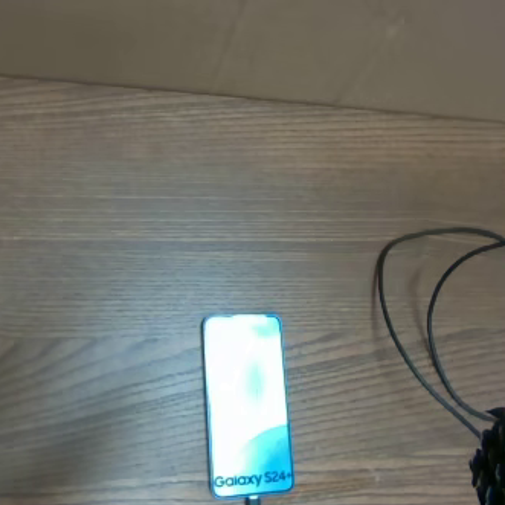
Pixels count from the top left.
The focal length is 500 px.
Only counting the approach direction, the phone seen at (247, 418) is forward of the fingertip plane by 27.1 centimeters.
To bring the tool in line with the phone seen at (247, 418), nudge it right.
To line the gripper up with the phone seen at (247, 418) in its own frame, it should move 3.4 centimeters right and 23.8 centimeters down.
